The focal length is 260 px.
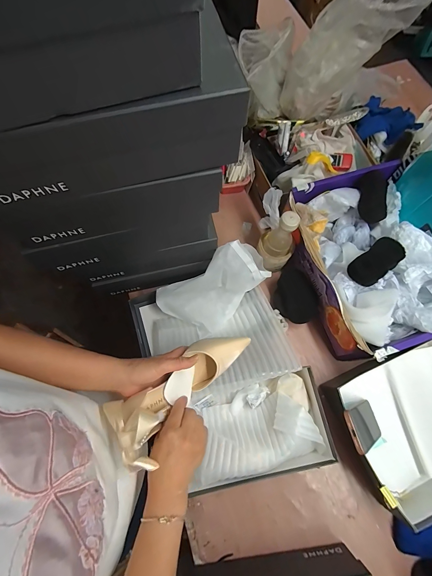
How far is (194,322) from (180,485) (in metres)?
0.326

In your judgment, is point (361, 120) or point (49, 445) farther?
point (361, 120)

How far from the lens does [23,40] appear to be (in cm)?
17.8

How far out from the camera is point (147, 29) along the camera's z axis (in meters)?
0.192

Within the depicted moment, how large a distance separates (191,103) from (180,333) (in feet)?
1.516

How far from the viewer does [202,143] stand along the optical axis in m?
0.292

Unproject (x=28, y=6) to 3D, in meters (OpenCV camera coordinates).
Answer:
(-0.125, -0.188, 0.176)

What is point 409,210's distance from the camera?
0.639 metres

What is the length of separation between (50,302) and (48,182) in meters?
1.340

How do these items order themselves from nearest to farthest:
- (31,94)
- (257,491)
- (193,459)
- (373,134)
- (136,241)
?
1. (31,94)
2. (193,459)
3. (136,241)
4. (257,491)
5. (373,134)

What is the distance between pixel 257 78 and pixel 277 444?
0.833 meters

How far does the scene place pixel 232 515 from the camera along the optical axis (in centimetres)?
53.0

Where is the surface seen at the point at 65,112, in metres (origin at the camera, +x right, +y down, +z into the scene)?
(-0.131, -0.153, 0.230)

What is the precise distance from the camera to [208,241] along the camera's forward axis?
529 mm

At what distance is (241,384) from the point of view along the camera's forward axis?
1.739 ft

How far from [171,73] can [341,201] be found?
0.504m

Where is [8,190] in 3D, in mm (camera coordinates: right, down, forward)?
(-223, -105, 283)

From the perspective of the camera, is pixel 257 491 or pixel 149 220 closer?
pixel 149 220

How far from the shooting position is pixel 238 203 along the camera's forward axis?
0.793 m

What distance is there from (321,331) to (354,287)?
0.506 feet

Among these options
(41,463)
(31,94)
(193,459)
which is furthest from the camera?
(193,459)

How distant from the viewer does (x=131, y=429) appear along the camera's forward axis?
33.3 centimetres
